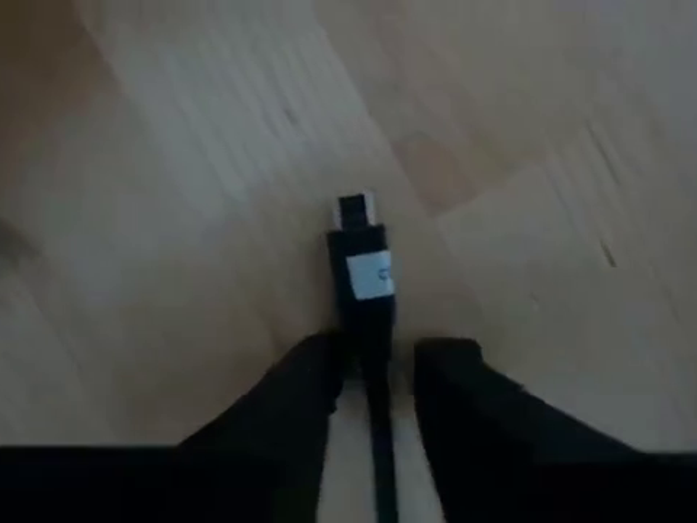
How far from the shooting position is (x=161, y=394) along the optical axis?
100 mm

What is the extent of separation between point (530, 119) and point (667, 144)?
0.03 meters

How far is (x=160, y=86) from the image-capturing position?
91mm

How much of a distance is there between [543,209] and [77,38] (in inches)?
3.89

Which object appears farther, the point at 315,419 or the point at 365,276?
the point at 365,276

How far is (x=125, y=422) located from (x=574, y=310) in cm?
9.8

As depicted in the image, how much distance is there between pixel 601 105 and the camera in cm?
9.3

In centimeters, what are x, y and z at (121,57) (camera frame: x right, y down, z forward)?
(-4.5, -4.0, 9.1)

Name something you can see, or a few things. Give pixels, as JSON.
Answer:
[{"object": "black cable plug", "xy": [362, 276]}]

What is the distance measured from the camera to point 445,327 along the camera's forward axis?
0.10m

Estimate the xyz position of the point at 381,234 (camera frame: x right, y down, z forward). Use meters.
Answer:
(0.006, -0.005, 0.094)

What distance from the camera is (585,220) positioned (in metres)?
0.10

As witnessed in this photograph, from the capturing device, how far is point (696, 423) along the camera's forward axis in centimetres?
10.3

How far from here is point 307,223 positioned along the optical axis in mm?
97

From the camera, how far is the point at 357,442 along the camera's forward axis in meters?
0.10

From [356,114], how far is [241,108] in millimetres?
23

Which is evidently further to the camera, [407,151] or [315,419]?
[407,151]
